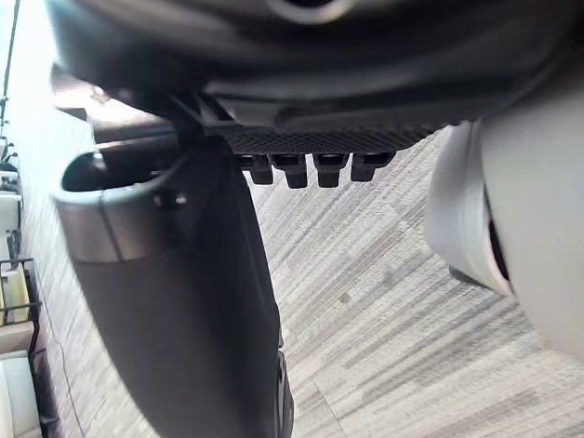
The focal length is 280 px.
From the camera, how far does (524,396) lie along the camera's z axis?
1.612 ft

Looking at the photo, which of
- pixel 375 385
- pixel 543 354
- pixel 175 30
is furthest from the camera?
pixel 375 385

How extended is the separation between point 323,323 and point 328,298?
71 millimetres

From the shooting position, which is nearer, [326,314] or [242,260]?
[242,260]

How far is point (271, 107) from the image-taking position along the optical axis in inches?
2.21

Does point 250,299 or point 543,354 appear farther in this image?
point 543,354

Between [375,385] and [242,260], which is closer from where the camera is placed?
[242,260]

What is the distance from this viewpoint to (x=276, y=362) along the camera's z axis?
0.239ft

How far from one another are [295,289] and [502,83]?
0.804 m

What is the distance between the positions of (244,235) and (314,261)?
0.727m

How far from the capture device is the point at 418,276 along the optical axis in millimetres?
611

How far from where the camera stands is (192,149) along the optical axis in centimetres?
5.2

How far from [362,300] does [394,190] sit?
0.928 feet

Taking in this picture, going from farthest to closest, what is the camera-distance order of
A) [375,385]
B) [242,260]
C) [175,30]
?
[375,385] > [242,260] > [175,30]

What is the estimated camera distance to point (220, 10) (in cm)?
3.8

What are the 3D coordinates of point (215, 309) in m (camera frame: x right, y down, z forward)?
(-0.014, 0.017, 0.053)

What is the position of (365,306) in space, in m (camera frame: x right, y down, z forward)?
(0.184, 0.217, 0.686)

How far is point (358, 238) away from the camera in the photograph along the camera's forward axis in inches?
27.54

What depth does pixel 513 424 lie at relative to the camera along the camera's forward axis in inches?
19.66

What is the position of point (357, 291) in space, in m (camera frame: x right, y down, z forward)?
(0.167, 0.184, 0.700)

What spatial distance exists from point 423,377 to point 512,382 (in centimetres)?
16.4

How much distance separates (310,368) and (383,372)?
0.218m

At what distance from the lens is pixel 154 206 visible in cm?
4.5
